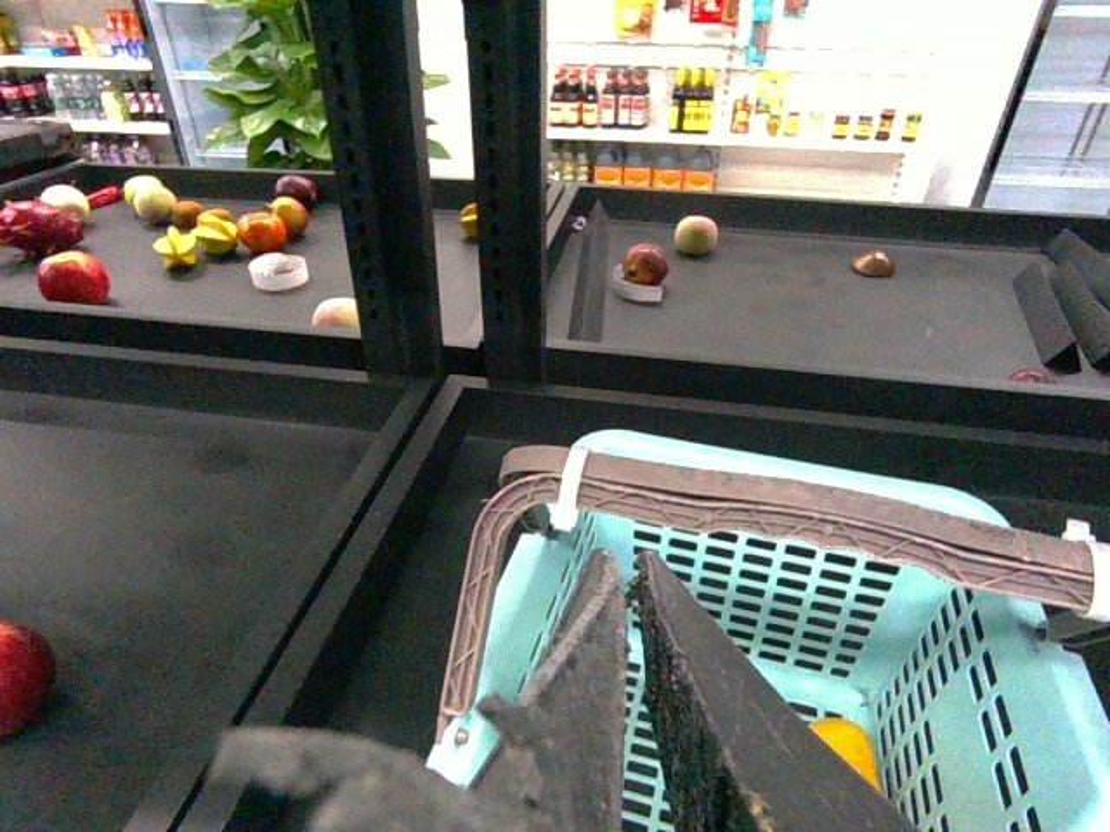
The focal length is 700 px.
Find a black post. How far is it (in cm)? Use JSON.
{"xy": [368, 47], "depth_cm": 65.0}
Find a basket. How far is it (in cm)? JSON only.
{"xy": [984, 720], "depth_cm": 36.4}
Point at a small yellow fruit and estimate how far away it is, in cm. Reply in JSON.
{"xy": [845, 735], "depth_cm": 45.2}
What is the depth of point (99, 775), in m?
0.471
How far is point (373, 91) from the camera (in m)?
0.671
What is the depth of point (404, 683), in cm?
53.4
